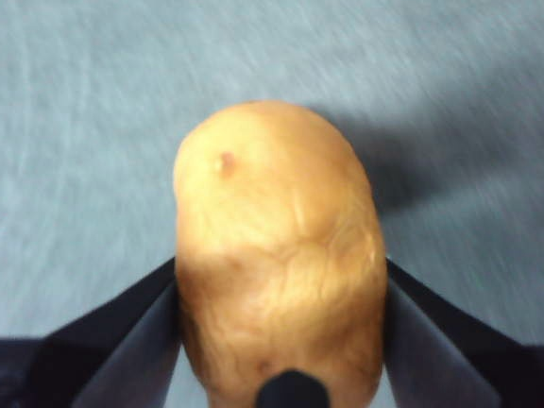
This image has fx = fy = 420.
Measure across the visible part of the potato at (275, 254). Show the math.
Actual span ≈ 4.9 cm
Edges: (175, 257), (384, 252)
Apparent span = √((384 − 175)² + (257 − 252)²) = 209 px
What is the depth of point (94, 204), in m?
0.15
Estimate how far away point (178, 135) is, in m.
0.14
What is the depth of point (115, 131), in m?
0.14
